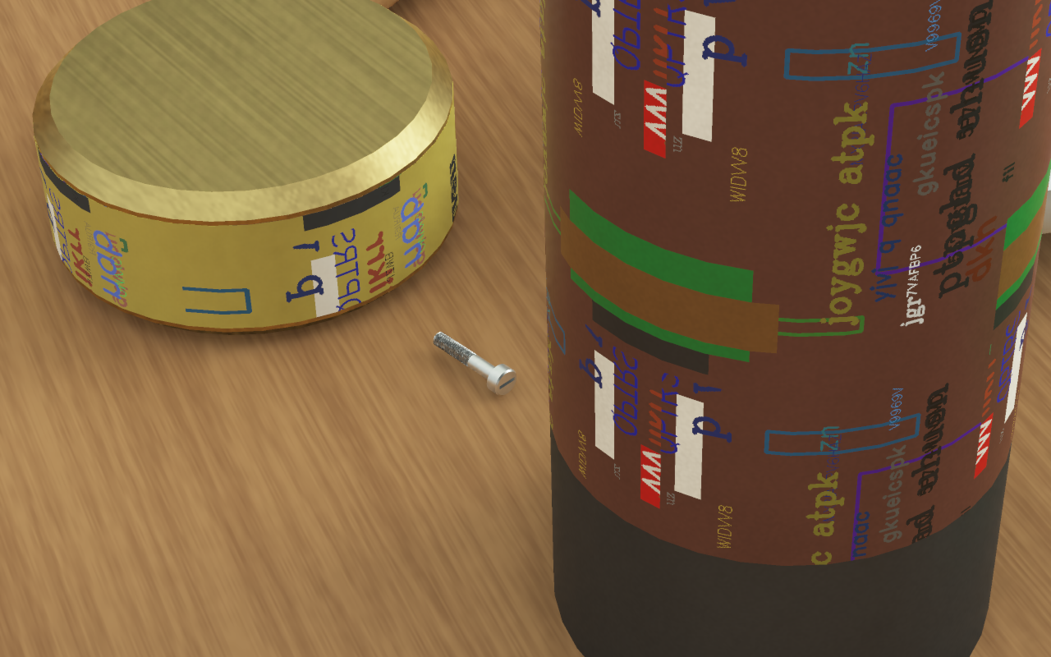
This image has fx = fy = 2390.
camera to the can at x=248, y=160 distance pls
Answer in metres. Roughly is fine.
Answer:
Maybe 0.46m.
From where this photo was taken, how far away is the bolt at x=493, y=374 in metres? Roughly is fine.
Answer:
Looks like 0.45m.
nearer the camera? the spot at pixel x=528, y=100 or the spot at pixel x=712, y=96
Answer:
The spot at pixel x=712, y=96.
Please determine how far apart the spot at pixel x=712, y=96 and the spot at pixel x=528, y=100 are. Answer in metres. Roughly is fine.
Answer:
It comes to 0.22m.
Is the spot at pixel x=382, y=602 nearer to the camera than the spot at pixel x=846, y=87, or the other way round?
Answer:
The spot at pixel x=846, y=87 is nearer.
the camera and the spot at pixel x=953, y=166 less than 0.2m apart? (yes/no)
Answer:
no
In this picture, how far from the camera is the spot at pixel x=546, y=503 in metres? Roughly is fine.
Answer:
It's about 0.43m away.
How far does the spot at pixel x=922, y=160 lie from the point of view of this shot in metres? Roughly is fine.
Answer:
It's roughly 0.32m from the lens.
